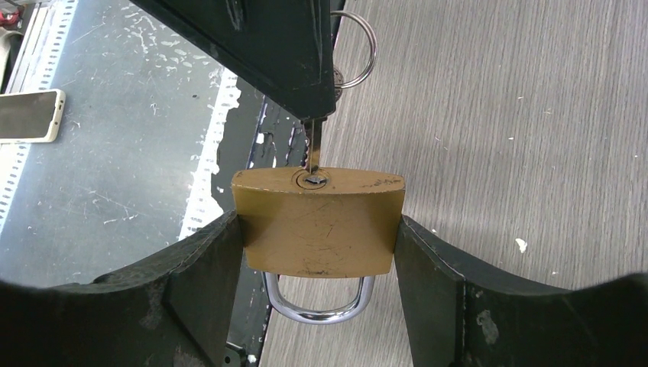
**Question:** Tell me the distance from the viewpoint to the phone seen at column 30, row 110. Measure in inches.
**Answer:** 19.5 inches

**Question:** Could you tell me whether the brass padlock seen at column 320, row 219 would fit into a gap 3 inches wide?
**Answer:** yep

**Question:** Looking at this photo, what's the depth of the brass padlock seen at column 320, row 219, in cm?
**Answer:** 12.9 centimetres

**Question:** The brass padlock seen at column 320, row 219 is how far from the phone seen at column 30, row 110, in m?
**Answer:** 0.589 metres

